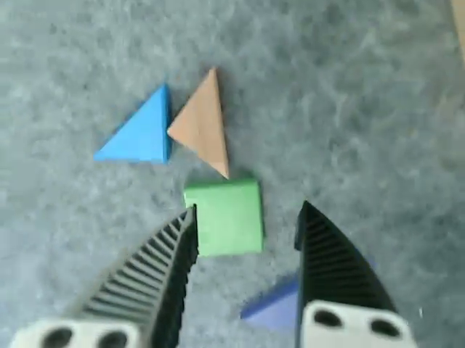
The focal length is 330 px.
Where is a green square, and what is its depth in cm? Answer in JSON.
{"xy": [226, 217], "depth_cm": 15.6}
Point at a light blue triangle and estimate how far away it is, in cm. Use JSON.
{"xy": [139, 134], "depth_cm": 14.8}
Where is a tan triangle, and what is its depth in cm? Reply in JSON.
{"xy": [204, 127], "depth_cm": 14.4}
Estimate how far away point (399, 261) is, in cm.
16.4
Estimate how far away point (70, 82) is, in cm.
15.1
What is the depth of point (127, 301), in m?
0.081
